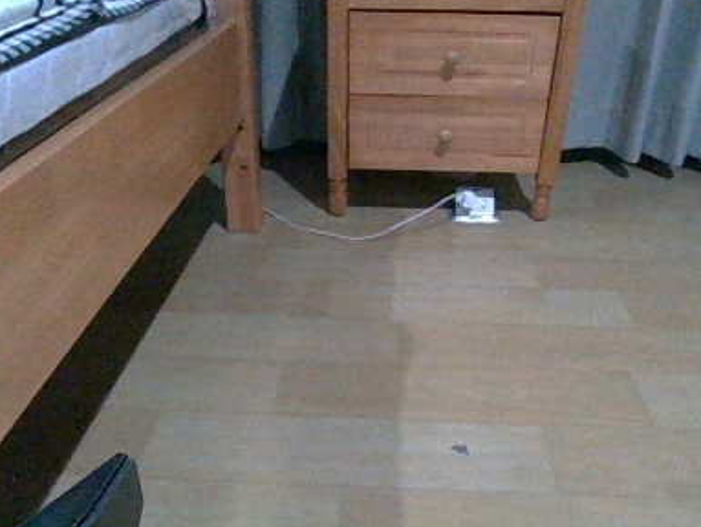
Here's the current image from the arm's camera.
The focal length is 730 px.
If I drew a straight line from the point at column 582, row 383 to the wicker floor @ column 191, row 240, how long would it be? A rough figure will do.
No wicker floor in view.

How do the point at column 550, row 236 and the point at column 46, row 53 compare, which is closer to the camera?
The point at column 46, row 53.

